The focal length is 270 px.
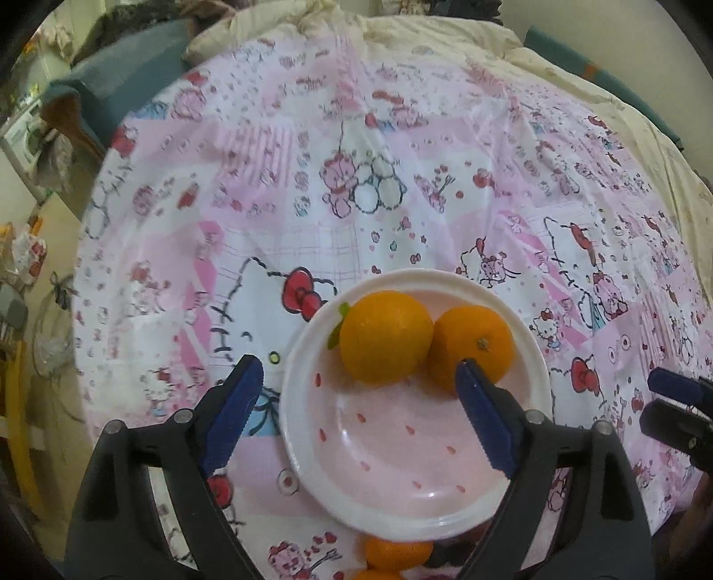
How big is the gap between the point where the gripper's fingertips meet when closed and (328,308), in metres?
0.06

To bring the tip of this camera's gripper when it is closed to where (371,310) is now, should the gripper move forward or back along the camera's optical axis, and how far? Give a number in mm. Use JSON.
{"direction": "forward", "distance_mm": 32}

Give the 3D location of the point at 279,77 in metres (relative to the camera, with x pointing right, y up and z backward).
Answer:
(-0.125, 0.332, -0.332)

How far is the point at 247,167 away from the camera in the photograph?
0.814 ft

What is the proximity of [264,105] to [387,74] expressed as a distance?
10.42 inches

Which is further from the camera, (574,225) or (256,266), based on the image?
(574,225)

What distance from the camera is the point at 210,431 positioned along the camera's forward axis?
6.3cm

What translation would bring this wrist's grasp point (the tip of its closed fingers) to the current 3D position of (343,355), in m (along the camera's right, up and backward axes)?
(-0.009, -0.009, -0.040)

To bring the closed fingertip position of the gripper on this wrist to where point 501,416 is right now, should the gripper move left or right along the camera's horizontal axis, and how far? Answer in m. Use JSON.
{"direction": "right", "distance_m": 0.045}

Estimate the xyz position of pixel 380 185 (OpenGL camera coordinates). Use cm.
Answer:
(2.2, 9.6, -25.0)

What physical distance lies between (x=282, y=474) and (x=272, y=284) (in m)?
0.14

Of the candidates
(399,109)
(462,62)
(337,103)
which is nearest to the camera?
(337,103)

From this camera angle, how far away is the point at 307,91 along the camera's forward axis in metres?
0.32

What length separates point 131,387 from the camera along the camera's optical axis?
0.472 ft

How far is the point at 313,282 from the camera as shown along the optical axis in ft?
0.70

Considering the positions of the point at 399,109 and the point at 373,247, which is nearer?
the point at 373,247

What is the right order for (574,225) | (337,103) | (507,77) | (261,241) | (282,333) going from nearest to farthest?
(282,333)
(261,241)
(574,225)
(337,103)
(507,77)

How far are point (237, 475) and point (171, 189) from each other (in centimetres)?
27.1

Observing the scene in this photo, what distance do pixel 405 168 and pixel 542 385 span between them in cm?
24.8

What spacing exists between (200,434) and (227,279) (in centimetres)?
15.5

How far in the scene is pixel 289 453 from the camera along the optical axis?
5.51 inches

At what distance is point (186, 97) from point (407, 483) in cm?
45.6

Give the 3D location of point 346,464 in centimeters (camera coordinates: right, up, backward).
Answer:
(-0.8, -11.9, -15.7)

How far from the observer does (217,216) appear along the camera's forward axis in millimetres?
216

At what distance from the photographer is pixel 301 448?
0.478 feet

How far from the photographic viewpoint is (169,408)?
0.467 feet
